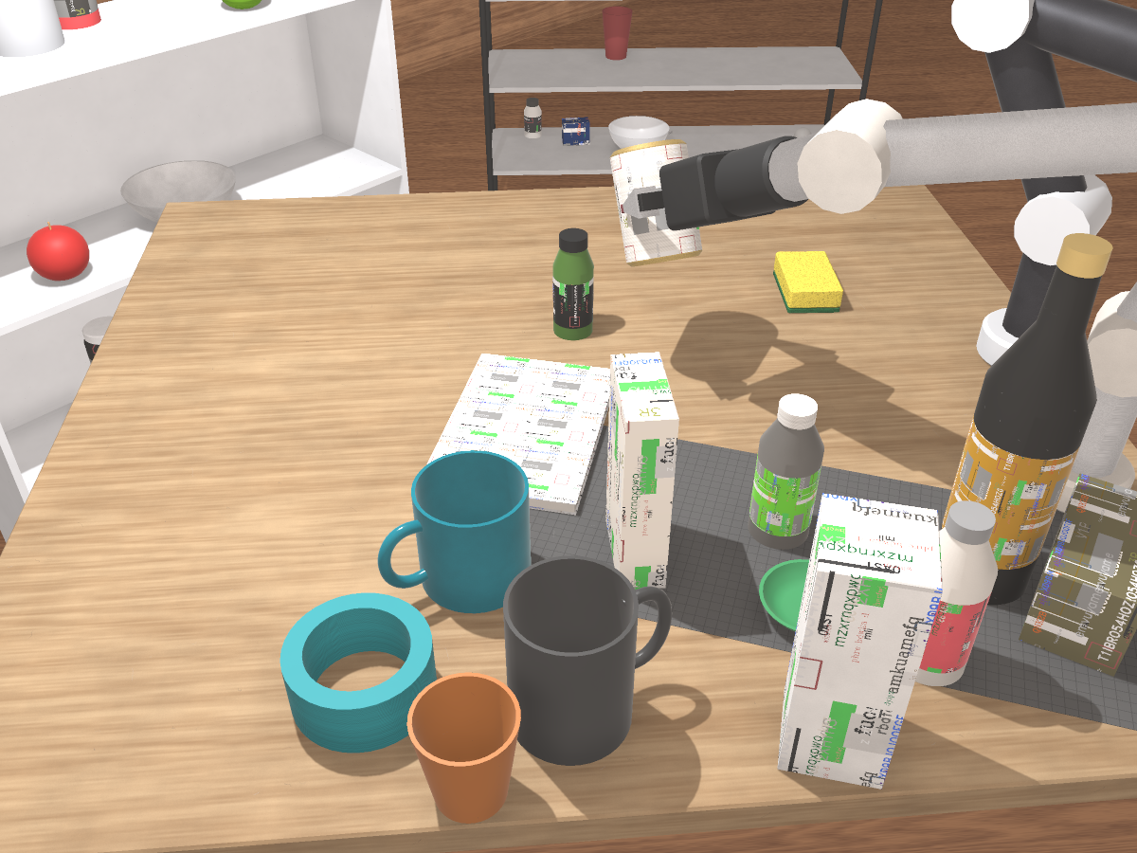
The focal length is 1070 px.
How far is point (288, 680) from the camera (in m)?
0.733
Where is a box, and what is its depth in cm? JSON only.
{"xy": [640, 467], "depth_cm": 78.6}
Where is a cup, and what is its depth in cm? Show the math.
Position in the image: (466, 735)
Endpoints: (446, 816), (472, 673)
Apparent span = sqrt((472 - 446)**2 + (816 - 673)**2) = 145 px
True span ~ 9.2 cm
Depth = focal length * true span / apparent span = 1070 * 9.2 / 145 = 67.9 cm
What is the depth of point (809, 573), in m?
0.683
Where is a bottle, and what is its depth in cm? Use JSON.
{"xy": [1034, 418], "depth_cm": 74.4}
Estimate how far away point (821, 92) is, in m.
3.489
